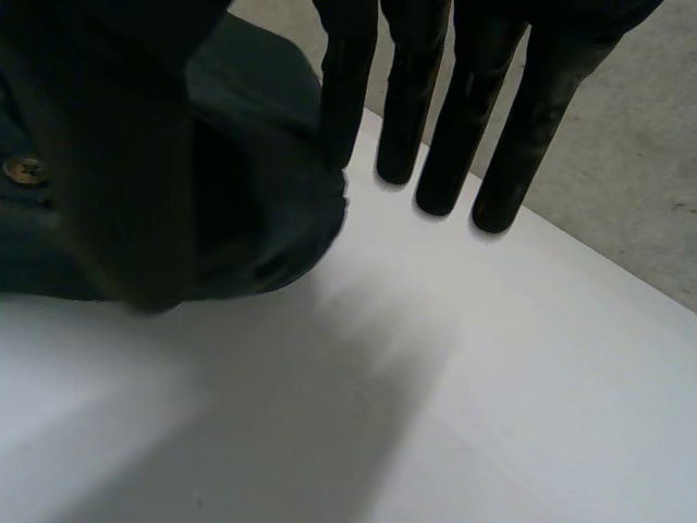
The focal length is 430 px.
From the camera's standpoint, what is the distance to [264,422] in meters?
0.16

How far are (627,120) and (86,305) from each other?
0.67 m

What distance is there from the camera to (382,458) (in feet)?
0.54

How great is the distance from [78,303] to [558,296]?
0.38 meters

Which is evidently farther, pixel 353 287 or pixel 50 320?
pixel 353 287

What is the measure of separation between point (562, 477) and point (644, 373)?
0.638 ft

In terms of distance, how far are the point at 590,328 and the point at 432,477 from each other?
265 millimetres

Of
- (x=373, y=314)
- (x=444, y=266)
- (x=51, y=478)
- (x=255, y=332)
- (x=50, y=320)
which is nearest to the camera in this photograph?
(x=51, y=478)

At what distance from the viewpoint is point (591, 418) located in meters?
0.25

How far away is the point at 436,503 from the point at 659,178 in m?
0.60

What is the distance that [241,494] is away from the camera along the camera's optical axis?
0.431 ft

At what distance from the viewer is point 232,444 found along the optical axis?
14.4 centimetres

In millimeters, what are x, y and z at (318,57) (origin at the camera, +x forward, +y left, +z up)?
(771, 47, 362)

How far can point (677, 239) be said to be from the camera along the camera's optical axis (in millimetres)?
581

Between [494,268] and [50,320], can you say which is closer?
[50,320]

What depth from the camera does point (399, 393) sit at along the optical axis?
7.75 inches

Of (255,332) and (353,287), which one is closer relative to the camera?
(255,332)

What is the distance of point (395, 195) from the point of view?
1.334 ft

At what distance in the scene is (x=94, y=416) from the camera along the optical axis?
13.3 cm

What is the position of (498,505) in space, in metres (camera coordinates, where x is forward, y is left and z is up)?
(0.171, -0.062, -0.100)

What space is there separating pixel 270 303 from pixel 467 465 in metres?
0.11

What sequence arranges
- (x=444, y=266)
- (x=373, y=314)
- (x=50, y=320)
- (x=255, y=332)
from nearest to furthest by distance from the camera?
(x=50, y=320)
(x=255, y=332)
(x=373, y=314)
(x=444, y=266)

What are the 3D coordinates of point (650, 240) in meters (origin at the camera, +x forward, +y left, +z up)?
(0.596, -0.429, 0.025)
